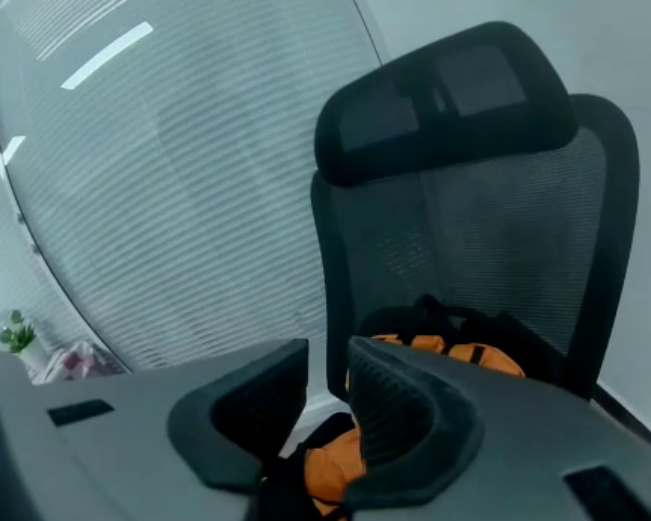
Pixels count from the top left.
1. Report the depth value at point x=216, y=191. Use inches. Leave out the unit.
18.4
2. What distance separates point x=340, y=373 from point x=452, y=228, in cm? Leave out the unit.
34.5
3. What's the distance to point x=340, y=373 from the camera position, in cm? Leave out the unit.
44.8
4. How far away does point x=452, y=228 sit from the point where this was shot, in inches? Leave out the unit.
11.9
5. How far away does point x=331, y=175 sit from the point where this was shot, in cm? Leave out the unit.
37.4
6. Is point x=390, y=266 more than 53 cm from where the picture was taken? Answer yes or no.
No
